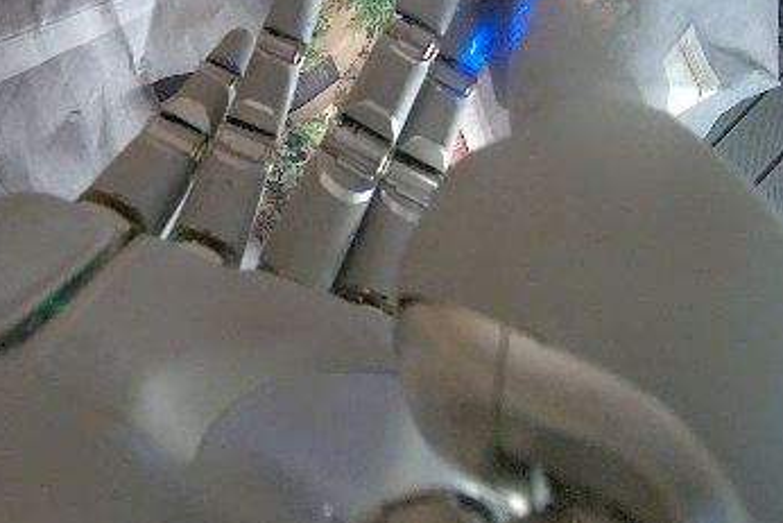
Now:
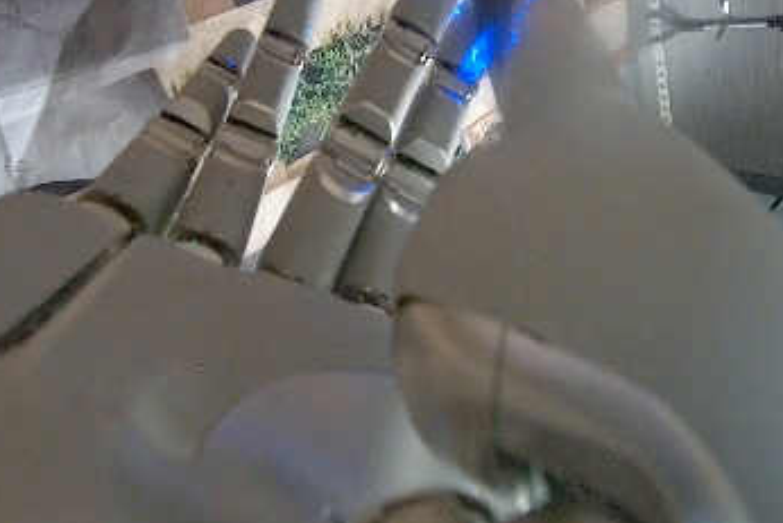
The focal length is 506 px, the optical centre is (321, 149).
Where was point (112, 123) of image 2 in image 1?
[217, 14]
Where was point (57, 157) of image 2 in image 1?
[173, 52]
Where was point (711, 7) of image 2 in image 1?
out of view
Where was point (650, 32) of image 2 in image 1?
out of view
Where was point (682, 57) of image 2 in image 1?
out of view
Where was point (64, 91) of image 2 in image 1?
out of view
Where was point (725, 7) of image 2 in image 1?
out of view
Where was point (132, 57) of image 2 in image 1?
out of view
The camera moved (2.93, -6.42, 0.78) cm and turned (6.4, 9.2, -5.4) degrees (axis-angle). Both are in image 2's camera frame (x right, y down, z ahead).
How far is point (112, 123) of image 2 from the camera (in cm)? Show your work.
In image 1: (217, 14)
Lens distortion: small, but non-square pixels can throw off triangulation
Estimated depth ≈ 52.7 cm
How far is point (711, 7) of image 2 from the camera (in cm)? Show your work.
In image 1: out of view, so can't triangulate
Estimated depth ≈ 175.2 cm
